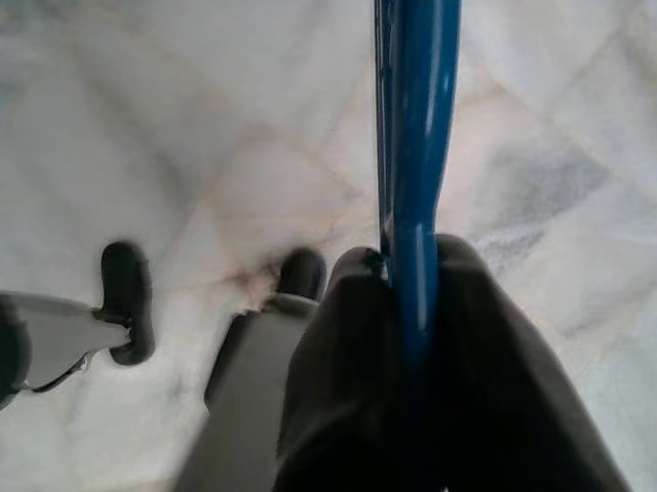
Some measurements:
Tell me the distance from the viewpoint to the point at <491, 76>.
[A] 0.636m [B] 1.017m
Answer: [A]
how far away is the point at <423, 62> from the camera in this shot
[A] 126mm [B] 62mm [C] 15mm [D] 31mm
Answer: [B]
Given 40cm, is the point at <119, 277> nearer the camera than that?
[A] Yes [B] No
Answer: [B]
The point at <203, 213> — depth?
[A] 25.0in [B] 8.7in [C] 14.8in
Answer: [A]
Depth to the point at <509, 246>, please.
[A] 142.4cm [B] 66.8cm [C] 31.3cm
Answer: [B]
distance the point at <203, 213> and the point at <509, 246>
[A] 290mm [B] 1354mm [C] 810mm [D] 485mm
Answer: [D]
